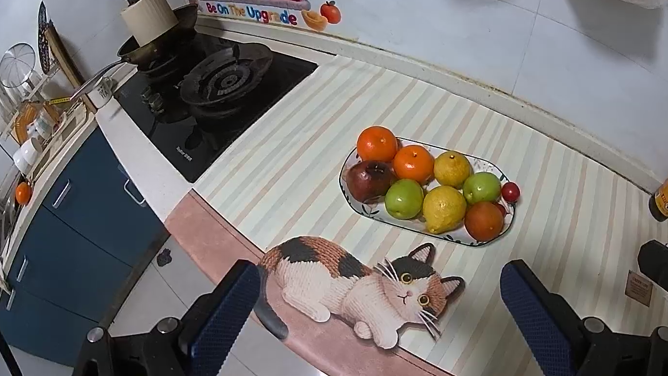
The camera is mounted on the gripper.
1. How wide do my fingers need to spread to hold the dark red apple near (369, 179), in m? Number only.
0.070
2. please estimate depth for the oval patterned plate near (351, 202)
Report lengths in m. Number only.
0.435
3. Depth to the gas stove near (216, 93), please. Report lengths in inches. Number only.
23.8
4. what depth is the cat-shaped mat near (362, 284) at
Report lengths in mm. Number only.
392
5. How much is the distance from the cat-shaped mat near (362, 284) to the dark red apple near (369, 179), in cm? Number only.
14.7
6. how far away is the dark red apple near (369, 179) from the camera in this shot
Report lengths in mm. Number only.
413
